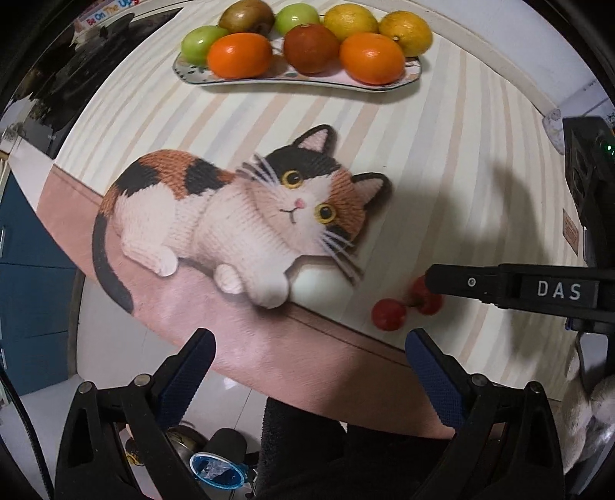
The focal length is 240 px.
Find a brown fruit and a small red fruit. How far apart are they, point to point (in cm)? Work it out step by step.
Brown fruit: pixel (312, 58), depth ~ 15.4 cm
Small red fruit: pixel (387, 313), depth ~ 15.9 cm
Offset in the image plane ~ 22.6 cm
Depth offset = 15.9 - 15.4 = 0.5 cm
Straight-line distance = sqrt(offset in the image plane**2 + depth offset**2) = sqrt(22.6**2 + 0.5**2) = 22.6 cm
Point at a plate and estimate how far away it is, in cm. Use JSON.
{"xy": [280, 72], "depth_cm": 18.4}
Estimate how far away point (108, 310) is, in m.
0.926
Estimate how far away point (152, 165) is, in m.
0.184
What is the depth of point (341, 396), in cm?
17.3
